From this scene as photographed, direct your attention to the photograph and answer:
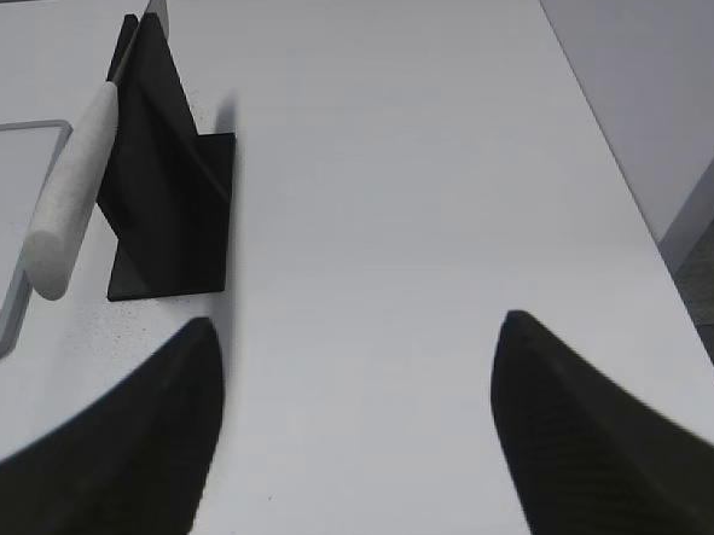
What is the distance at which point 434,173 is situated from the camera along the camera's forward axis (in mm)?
467

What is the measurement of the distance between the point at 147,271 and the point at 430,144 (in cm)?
24.3

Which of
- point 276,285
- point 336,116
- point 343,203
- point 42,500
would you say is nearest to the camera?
point 42,500

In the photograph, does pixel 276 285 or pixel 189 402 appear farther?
pixel 276 285

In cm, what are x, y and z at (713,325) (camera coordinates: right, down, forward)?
(67.4, 10.9, 112.8)

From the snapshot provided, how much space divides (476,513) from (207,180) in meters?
0.282

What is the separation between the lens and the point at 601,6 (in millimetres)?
464

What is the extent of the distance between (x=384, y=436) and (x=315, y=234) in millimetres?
157

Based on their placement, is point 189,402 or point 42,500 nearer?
point 42,500

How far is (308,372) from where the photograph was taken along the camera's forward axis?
1.230 ft

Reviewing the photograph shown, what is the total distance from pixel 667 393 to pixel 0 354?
1.365ft

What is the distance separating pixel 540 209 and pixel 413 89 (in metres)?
0.167

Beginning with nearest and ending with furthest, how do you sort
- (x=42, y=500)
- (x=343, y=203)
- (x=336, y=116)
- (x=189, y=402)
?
1. (x=42, y=500)
2. (x=189, y=402)
3. (x=343, y=203)
4. (x=336, y=116)

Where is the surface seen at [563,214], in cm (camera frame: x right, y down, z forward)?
(15.4, -4.0, 43.8)

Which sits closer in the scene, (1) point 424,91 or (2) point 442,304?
(2) point 442,304

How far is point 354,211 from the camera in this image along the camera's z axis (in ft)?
1.470

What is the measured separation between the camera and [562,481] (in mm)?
88

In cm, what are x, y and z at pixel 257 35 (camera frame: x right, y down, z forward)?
(-9.8, -23.0, 58.1)

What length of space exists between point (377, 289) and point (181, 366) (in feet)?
1.029

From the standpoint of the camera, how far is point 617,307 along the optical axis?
393 millimetres

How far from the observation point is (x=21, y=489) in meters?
0.067

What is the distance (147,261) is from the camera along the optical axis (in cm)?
37.7

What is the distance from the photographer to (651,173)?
1.364 ft
